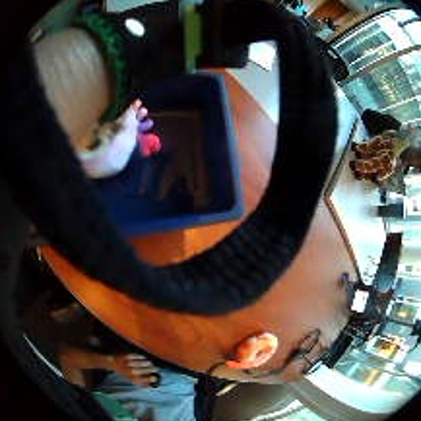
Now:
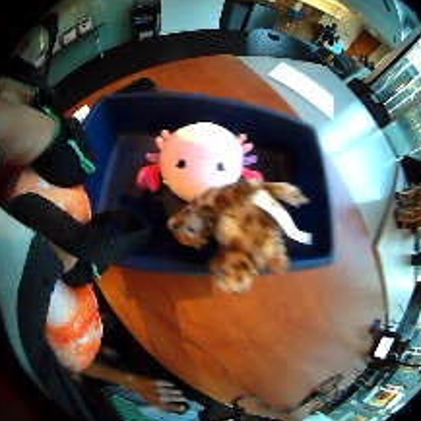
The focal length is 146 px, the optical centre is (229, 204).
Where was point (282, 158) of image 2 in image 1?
[196, 115]
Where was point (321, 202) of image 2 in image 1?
[225, 153]
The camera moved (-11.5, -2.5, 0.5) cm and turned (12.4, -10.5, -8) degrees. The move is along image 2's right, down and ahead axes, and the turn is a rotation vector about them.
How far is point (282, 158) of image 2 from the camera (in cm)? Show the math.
In image 1: (196, 115)
Lens distortion: too large to triangulate
Estimated depth ~ 32.7 cm
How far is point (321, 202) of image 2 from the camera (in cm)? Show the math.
In image 1: (225, 153)
Lens distortion: too large to triangulate
Estimated depth ~ 22.8 cm
